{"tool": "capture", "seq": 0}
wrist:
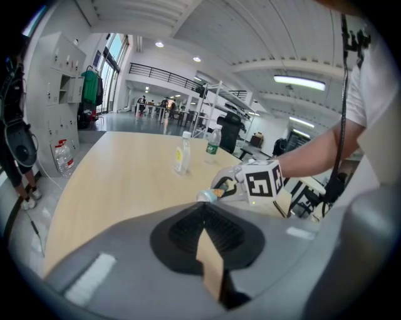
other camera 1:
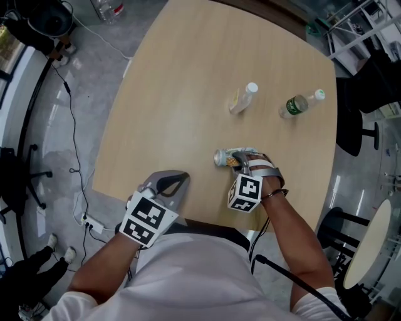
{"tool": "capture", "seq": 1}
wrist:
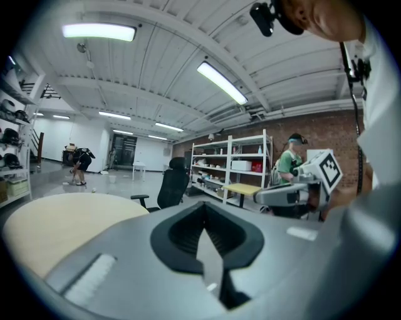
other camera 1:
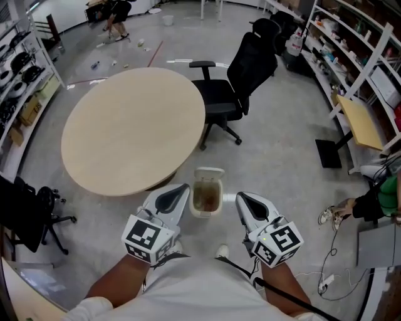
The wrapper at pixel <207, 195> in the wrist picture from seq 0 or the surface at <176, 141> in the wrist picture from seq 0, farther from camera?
the surface at <176, 141> in the wrist picture from seq 0

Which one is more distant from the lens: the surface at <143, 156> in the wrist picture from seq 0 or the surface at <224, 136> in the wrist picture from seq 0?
the surface at <224, 136> in the wrist picture from seq 0

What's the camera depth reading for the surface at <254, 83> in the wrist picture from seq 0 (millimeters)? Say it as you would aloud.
two thousand six hundred eighty-nine millimetres

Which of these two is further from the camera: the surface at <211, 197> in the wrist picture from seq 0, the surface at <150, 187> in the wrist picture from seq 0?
the surface at <150, 187> in the wrist picture from seq 0

